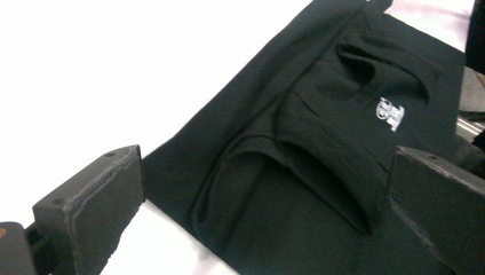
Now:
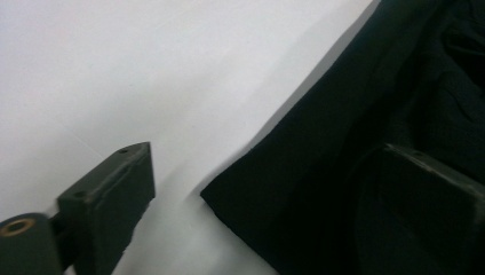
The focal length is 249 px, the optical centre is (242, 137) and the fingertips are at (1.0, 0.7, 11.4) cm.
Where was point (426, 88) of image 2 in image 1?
[286, 92]
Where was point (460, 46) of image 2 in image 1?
[347, 53]
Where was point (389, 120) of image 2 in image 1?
[260, 117]
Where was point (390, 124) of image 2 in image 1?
[260, 119]
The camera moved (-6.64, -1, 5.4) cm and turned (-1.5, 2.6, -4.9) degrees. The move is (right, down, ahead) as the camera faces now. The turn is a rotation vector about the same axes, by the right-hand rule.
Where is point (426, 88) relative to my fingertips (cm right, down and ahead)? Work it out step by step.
Same point in image 1: (286, 92)
Lens distortion: small
With the camera's turn undone = (286, 92) rotated by (1.5, -2.6, 4.9) degrees = (279, 89)
Shift in x = 279 - 426 = -147 px
Pixels from centre = 279 - 242 = 37 px
Depth = (focal length × move right - pixels from centre × move ahead) / shift = (249 × (-6.64) - 37 × 5.4) / (-147) = (-1653.36 - 199.8) / (-147) = -1853.16 / (-147) = 12.6 cm
Right of the camera = (x - centre x) × depth / focal length = (426 - 242) × 12.6 / 249 = 9.3 cm
Down from the camera = (y - centre y) × depth / focal length = (88 - 137) × 12.6 / 249 = -2.5 cm
From the fingertips = (right, down, depth) - fingertips = (9.3, -2.5, 12.6) - (1.0, 0.7, 11.4) = (8.3, -3.2, 1.2) cm
Would closing now pinch that exact spot? no
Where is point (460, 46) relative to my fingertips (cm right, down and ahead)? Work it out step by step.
Same point in image 1: (347, 53)
Lens distortion: small
With the camera's turn undone = (347, 53) rotated by (1.5, -2.6, 4.9) degrees = (342, 56)
Shift in x = 342 - 460 = -118 px
Pixels from centre = 342 - 242 = 100 px
Depth = (focal length × move right - pixels from centre × move ahead) / shift = (249 × (-6.64) - 100 × 5.4) / (-118) = (-1653.36 - 540) / (-118) = -2193.36 / (-118) = 18.6 cm
Right of the camera ≈ 16.4 cm
Down from the camera ≈ -6.9 cm
From the fingertips = (right, down, depth) - fingertips = (16.4, -6.9, 18.6) - (1.0, 0.7, 11.4) = (15.4, -7.6, 7.2) cm
Would closing now pinch that exact spot? no
